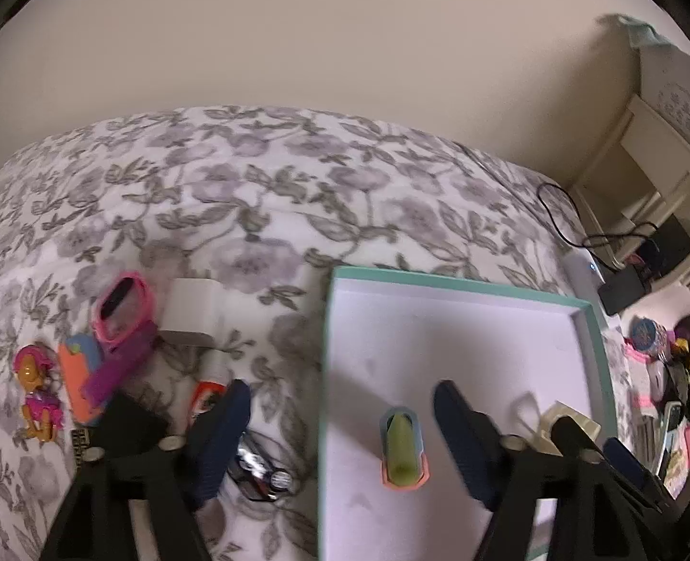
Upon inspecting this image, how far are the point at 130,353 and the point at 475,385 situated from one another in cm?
26.1

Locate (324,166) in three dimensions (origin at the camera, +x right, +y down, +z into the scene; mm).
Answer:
(-23, -130, 317)

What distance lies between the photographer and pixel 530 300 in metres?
0.243

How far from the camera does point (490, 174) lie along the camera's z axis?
15.16 inches

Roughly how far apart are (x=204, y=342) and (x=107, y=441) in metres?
0.100

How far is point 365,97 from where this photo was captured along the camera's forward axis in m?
0.388

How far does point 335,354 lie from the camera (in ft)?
0.669

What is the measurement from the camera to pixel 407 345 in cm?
21.6

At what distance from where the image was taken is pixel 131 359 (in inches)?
6.34

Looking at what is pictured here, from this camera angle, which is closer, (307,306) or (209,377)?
(209,377)

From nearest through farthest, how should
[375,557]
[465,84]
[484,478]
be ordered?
[484,478], [375,557], [465,84]

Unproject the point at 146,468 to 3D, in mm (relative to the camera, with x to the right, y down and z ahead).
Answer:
(-57, 52, 57)

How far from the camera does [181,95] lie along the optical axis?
0.362 metres

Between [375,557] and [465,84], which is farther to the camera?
[465,84]

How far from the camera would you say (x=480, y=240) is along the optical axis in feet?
0.974

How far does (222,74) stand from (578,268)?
571mm

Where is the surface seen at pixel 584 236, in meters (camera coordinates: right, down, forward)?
(0.409, -0.086, 0.377)

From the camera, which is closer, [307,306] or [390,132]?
[307,306]

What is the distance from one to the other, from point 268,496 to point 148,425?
0.278 feet

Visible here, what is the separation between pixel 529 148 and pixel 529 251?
275 millimetres

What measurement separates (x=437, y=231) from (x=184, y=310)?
24.2 cm

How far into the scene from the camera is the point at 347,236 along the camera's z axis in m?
0.263

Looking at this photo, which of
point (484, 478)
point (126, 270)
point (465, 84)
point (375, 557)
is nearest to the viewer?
point (484, 478)
